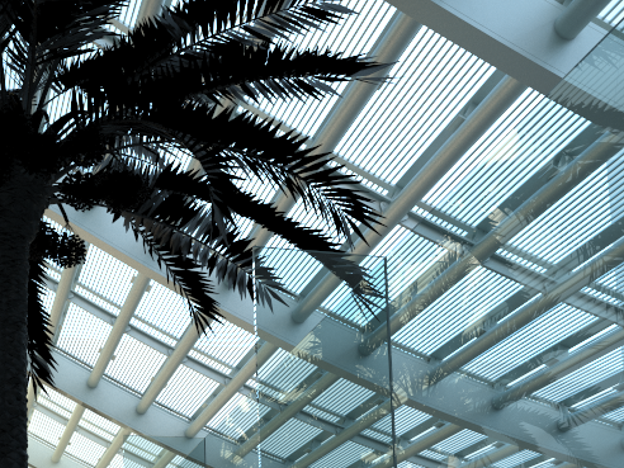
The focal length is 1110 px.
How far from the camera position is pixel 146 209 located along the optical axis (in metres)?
8.46

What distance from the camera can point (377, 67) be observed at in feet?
22.0

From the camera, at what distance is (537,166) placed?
3.27m

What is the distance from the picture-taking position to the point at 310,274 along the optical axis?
4122 mm

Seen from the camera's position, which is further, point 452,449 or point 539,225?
point 452,449

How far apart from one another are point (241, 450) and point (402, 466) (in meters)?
2.14

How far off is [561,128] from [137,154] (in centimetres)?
634

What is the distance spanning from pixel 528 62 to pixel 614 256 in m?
5.95

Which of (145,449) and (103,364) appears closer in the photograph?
(145,449)

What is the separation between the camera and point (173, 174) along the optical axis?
7.78 meters

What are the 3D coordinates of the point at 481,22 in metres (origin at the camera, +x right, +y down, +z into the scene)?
(1.17, -1.41, 8.57)

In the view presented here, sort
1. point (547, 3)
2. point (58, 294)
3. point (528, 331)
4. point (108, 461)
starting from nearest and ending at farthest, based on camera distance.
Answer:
point (528, 331) < point (547, 3) < point (58, 294) < point (108, 461)

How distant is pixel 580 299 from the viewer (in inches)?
117

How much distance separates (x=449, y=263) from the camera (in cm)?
372

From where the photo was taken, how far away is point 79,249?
314 inches

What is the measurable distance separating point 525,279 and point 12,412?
4521mm

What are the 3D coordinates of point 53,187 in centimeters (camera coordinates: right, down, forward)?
(-170, -31, 755)

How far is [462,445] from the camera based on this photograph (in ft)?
11.4

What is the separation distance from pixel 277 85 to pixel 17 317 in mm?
2635

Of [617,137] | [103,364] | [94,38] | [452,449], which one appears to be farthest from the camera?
[103,364]

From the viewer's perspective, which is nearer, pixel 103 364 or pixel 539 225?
pixel 539 225

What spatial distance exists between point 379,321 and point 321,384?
13.5 inches

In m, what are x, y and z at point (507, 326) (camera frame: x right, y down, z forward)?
(0.57, 0.27, 3.30)
